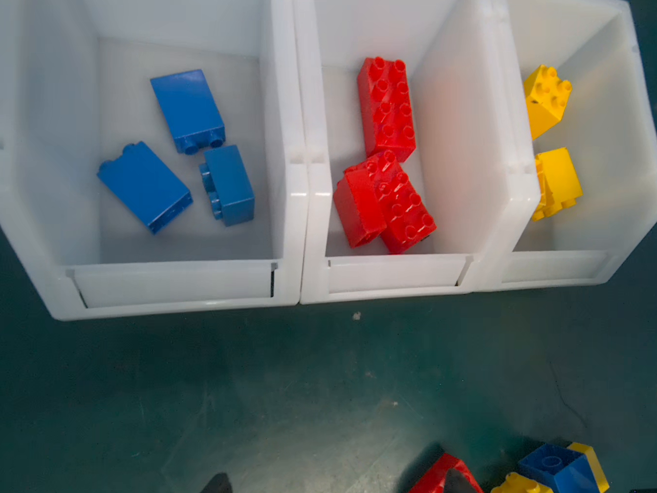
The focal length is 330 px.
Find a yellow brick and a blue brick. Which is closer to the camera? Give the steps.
Yellow brick: at (594, 461), depth ~ 24.5 cm
Blue brick: at (135, 176), depth ~ 19.0 cm
Depths: 19.0 < 24.5
Closer: blue brick
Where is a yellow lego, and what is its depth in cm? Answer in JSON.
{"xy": [545, 90], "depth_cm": 24.8}
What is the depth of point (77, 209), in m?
0.167
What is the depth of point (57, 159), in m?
0.152
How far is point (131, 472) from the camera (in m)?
0.183
